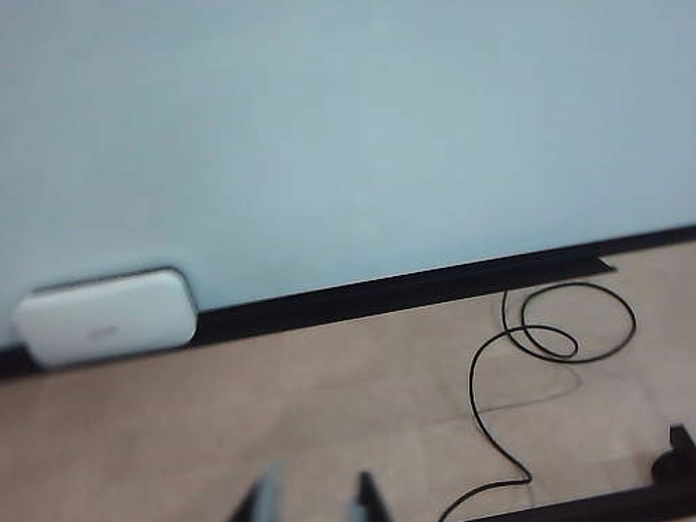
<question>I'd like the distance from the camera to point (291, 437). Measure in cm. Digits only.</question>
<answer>132.1</answer>
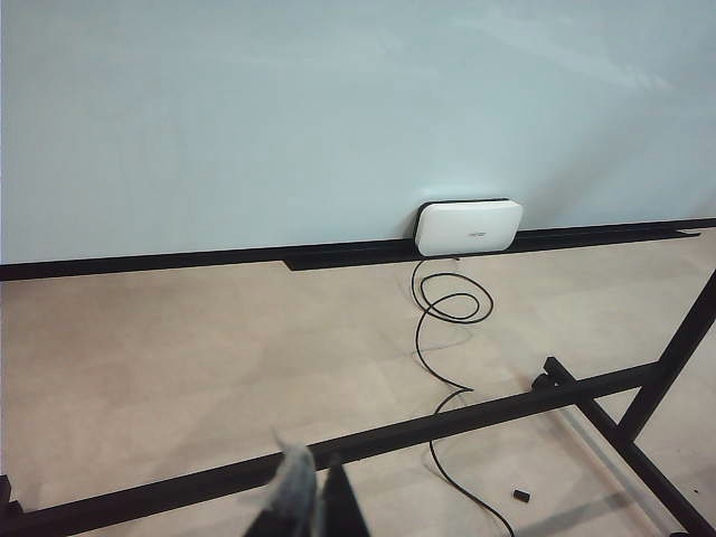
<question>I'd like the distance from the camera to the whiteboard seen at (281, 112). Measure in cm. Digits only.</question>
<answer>45.4</answer>
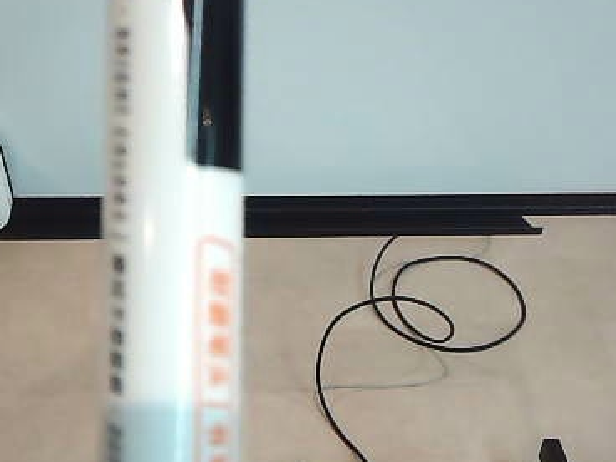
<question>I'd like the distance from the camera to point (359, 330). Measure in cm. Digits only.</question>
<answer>138.7</answer>
